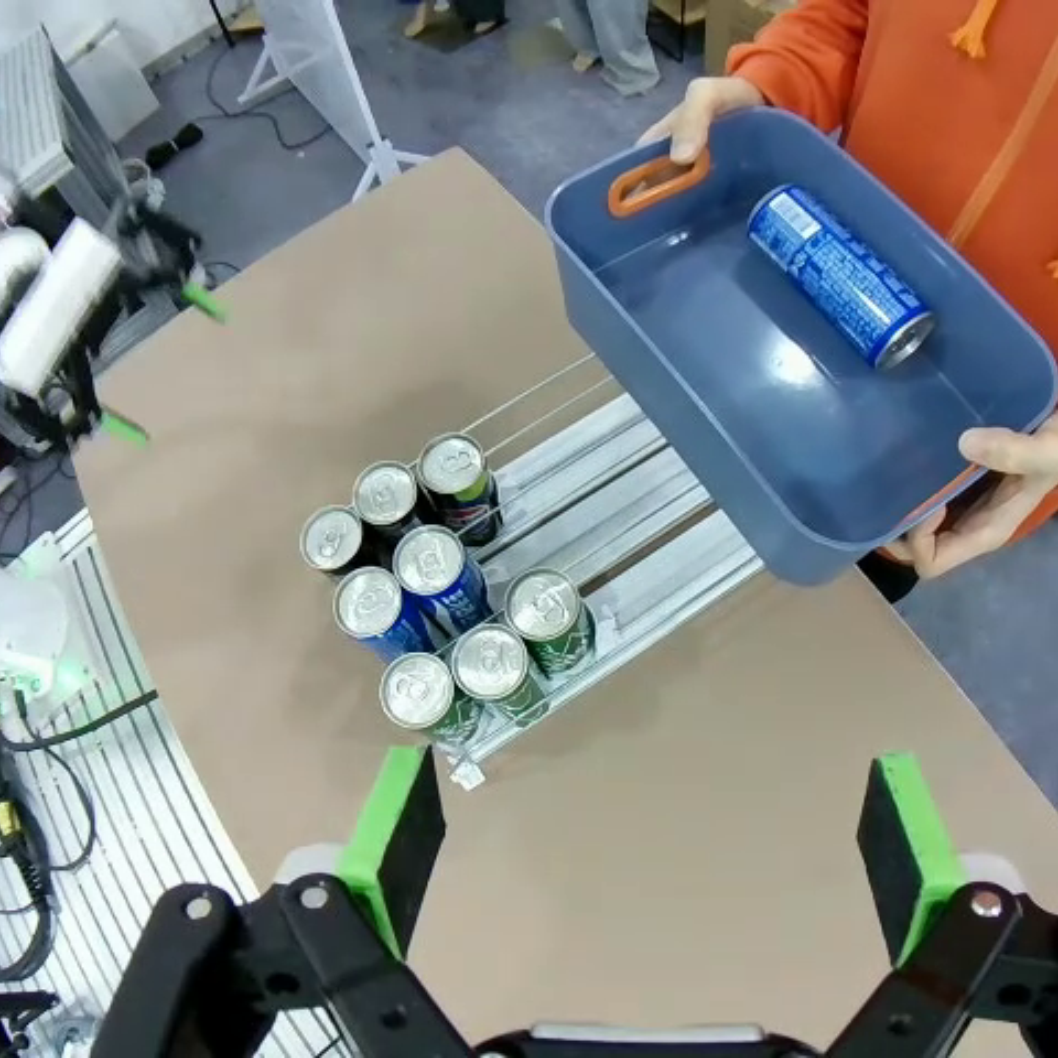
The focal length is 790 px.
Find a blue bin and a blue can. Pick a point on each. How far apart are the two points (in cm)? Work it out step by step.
Blue bin: pixel (818, 450), depth: about 49.4 cm
Blue can: pixel (435, 567), depth: about 54.2 cm
Difference across the image: about 26.8 cm
Depth difference = 54.2 - 49.4 = 4.8 cm
Total distance = sqrt(difference across the image^2 + depth difference^2) = sqrt(26.8^2 + 4.8^2) = 27.2 cm
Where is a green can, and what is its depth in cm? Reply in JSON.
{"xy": [422, 695], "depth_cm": 51.1}
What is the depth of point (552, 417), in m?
0.742
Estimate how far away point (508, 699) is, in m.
0.535
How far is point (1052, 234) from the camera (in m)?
0.434
